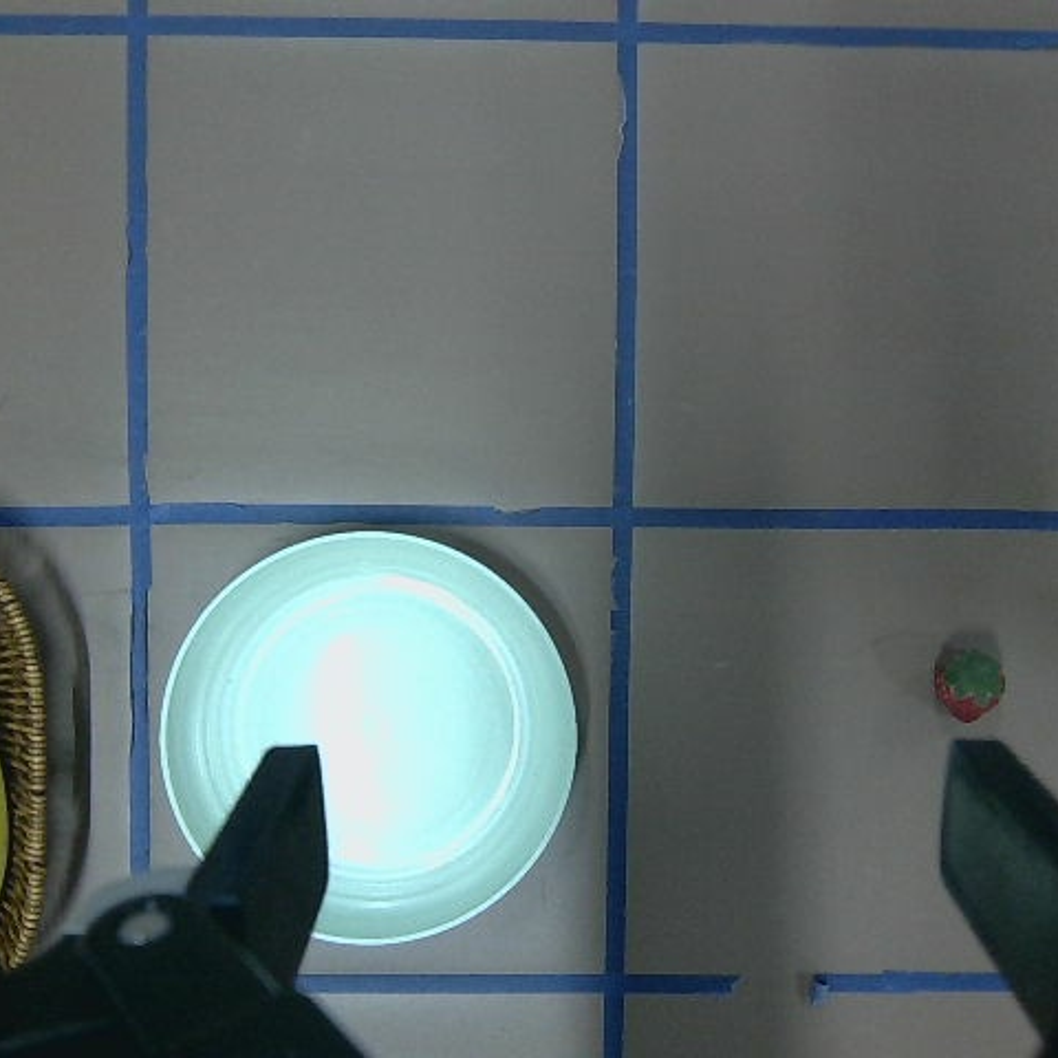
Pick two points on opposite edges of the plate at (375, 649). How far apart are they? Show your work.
Actual size ≈ 19.9 cm
Edges: (204, 614), (542, 850)
Apparent size = √((542 - 204)² + (850 - 614)²) = 412 px
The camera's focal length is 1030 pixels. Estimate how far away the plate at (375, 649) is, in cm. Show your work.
Distance from the camera = focal length · actual size / apparent size = 1030 · 19.9 / 412 = 49.8 cm
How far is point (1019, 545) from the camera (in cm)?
51.8
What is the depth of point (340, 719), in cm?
50.7
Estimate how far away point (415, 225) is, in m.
0.505
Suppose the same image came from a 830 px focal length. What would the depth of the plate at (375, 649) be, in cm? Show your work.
Distance from the camera = focal length · actual size / apparent size = 830 · 19.9 / 412 = 40.1 cm
